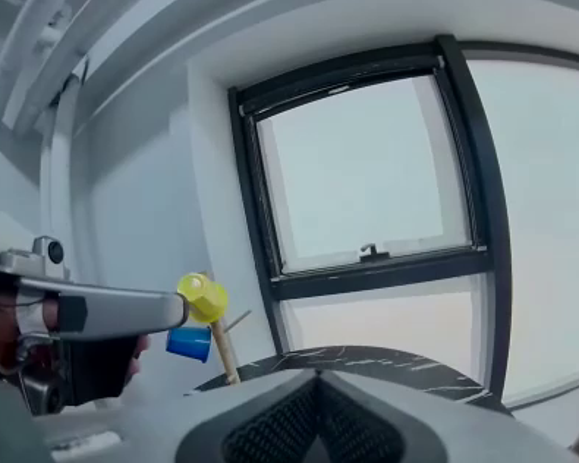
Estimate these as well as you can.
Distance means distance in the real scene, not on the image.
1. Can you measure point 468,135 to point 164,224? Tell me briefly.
Estimated: 44.6 in.
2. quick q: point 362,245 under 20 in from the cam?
no
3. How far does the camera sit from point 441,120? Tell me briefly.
I'd estimate 28.7 in.
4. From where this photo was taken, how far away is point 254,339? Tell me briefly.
It's 29.9 in away.
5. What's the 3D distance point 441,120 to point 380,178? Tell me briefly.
Around 14.0 in.
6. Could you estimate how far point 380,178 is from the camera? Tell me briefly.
Point 380,178 sits about 32.6 in away.
